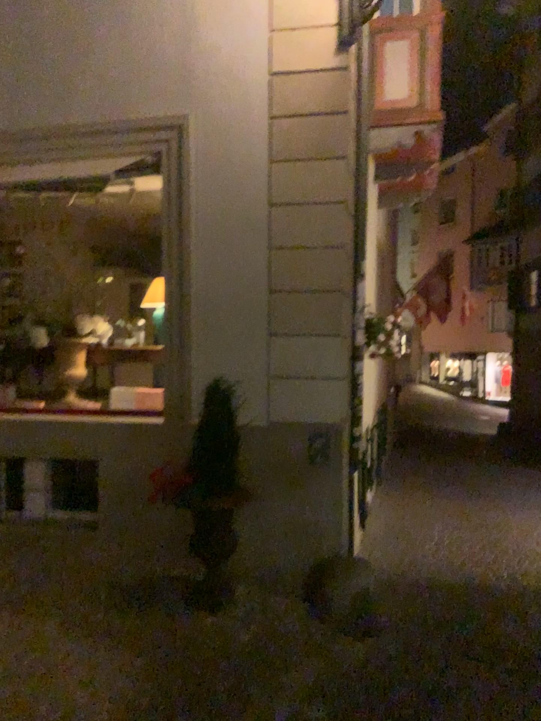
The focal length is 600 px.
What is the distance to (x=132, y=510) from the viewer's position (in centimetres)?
464

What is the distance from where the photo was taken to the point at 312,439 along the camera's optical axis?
4352 millimetres

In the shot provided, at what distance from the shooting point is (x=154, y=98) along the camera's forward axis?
15.0 feet

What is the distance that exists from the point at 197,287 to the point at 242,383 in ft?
2.60

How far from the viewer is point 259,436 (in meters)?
4.43

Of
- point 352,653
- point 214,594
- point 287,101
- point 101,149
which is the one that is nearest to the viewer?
point 352,653

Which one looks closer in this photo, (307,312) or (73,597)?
(73,597)

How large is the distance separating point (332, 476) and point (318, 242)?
5.52ft

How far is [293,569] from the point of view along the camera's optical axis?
4.42 metres

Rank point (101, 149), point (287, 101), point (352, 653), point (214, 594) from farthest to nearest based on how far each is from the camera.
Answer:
point (101, 149), point (287, 101), point (214, 594), point (352, 653)

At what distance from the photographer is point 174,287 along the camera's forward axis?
455 centimetres

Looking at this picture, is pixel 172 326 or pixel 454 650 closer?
pixel 454 650

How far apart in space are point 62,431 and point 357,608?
2579 mm

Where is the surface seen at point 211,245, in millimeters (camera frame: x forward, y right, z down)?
(4508, -433, -802)

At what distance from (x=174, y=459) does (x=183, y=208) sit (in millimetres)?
1901

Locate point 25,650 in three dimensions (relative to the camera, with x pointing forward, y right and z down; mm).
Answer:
(3217, -1298, 1586)

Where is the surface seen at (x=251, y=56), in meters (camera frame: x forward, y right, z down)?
(4.43, -0.14, -2.17)

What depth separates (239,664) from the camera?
134 inches

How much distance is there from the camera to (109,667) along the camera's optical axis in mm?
3143

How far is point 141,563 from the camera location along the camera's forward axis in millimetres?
4434

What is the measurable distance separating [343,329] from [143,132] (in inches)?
84.0

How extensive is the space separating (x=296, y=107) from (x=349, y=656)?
12.1ft
